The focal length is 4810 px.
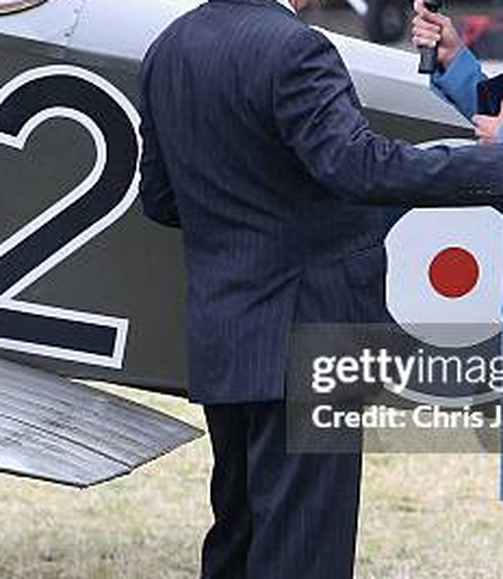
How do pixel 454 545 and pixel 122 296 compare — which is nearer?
pixel 122 296

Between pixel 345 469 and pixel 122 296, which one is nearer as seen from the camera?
pixel 345 469

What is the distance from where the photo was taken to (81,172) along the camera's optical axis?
401 inches

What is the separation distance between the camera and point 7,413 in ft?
29.5

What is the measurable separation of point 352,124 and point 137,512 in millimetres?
6375

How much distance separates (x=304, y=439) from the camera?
835 centimetres

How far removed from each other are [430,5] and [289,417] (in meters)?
1.18

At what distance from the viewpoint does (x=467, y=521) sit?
1363 cm

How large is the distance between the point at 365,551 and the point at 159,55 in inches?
186

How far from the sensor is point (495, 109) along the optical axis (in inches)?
367

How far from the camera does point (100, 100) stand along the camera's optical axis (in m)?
10.1

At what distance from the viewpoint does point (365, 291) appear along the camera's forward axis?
8495 millimetres

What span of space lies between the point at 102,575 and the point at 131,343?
2.78 metres

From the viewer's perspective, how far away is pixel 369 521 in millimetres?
13771

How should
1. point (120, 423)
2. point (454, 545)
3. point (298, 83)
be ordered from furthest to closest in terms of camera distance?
point (454, 545) > point (120, 423) > point (298, 83)

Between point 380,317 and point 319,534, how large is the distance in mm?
616

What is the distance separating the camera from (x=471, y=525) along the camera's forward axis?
13.5m

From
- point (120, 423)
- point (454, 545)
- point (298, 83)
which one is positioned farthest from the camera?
point (454, 545)

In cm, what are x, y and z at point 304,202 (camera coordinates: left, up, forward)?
(-9, 15, 835)

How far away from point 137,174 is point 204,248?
1715mm

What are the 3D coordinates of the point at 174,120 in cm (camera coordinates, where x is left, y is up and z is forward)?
(14, 30, 843)

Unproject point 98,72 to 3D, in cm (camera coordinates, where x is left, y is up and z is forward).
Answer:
(32, 46, 1012)

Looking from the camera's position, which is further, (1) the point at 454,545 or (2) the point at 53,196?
(1) the point at 454,545
